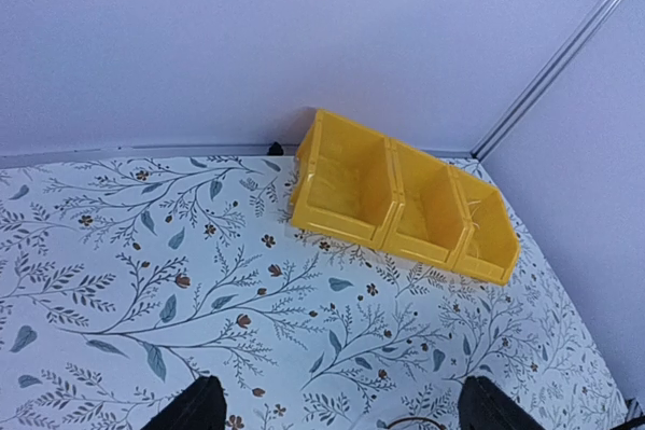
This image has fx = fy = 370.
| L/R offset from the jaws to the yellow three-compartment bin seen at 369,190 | Right by 39 millimetres. |
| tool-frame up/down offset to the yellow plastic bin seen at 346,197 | Down by 123 millimetres. |
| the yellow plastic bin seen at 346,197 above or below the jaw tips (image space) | Above. |
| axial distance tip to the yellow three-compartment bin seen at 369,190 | 420 millimetres. |
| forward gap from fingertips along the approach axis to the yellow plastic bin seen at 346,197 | 425 millimetres. |
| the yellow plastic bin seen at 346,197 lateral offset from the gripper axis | Right by 5 millimetres. |
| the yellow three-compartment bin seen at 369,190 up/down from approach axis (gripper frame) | Down by 109 millimetres. |
